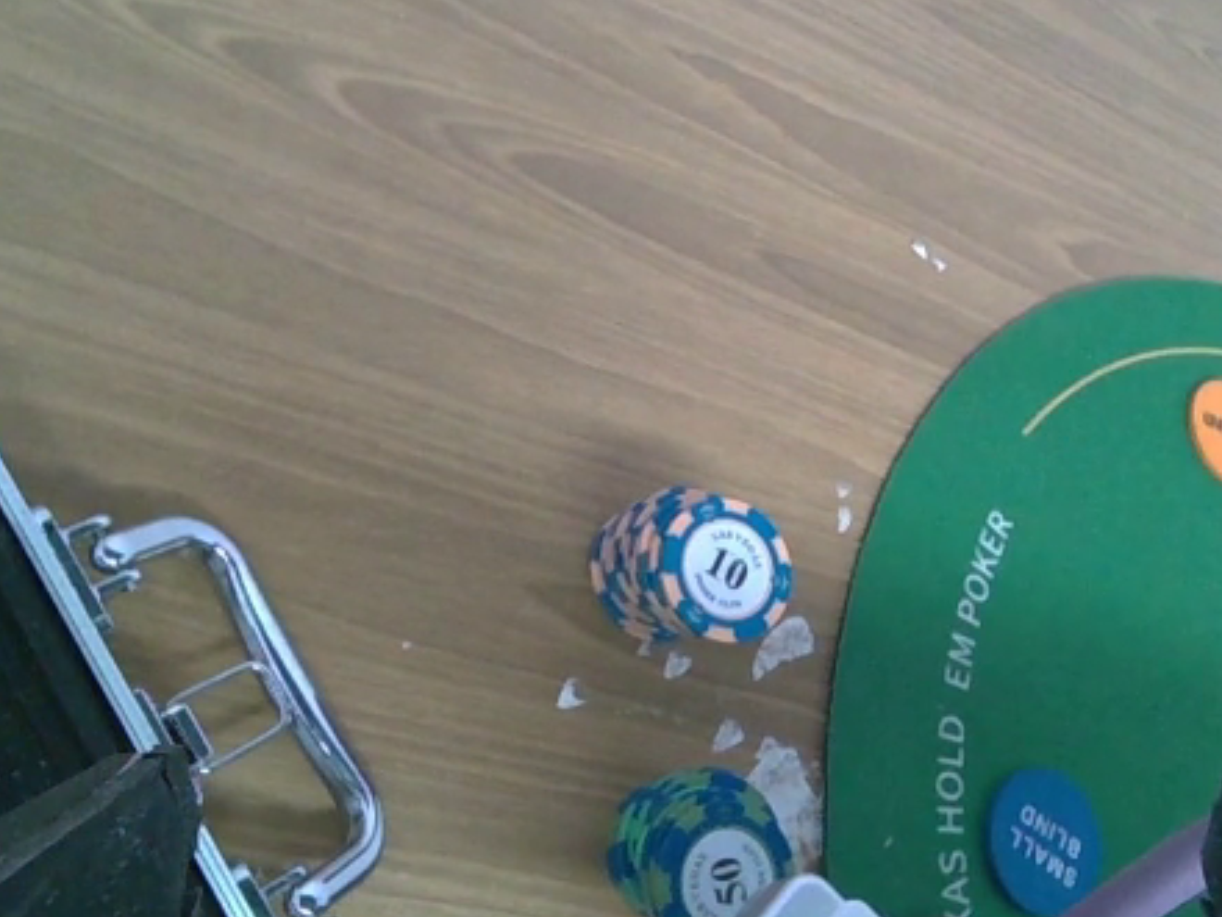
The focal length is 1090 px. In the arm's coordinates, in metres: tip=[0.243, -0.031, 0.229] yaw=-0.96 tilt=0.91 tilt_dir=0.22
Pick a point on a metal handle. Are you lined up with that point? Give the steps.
Metal handle: at (120, 551)
Going straight down, the gripper lands at: (317, 844)
Offset right in the picture ≈ -0.056 m
Offset up in the picture ≈ 0.066 m
Picture right, in the arm's axes = (cos(yaw), sin(yaw)) = (cos(-0.96), sin(-0.96)) = (0.574, -0.819)
Picture up, in the arm's axes = (-sin(yaw), cos(yaw)) = (0.819, 0.574)
Move = offset right · picture right + offset up · picture up = -0.056 · (0.574, -0.819) + 0.066 · (0.819, 0.574) = (0.022, 0.084) m
New position = tip + move = (0.243, -0.031) + (0.022, 0.084) = (0.265, 0.053) m
Length of the move = √(0.022² + 0.084²) = 0.087 m
Lined up (within 0.02 m)? 0.087 ≥ 0.02, so no
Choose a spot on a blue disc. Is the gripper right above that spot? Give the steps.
Blue disc: at (1045, 851)
Going straight down, the gripper lands at: (317, 844)
Offset right in the picture ≈ 0.237 m
Offset up in the picture ≈ -0.003 m
Picture right, in the arm's axes = (cos(yaw), sin(yaw)) = (cos(-0.96), sin(-0.96)) = (0.574, -0.819)
Picture up, in the arm's axes = (-sin(yaw), cos(yaw)) = (0.819, 0.574)
Move = offset right · picture right + offset up · picture up = 0.237 · (0.574, -0.819) + (-0.003) · (0.819, 0.574) = (0.134, -0.196) m
New position = tip + move = (0.243, -0.031) + (0.134, -0.196) = (0.377, -0.227) m
Length of the move = √(0.134² + (-0.196)²) = 0.237 m
Lined up (within 0.02 m)? 0.237 ≥ 0.02, so no
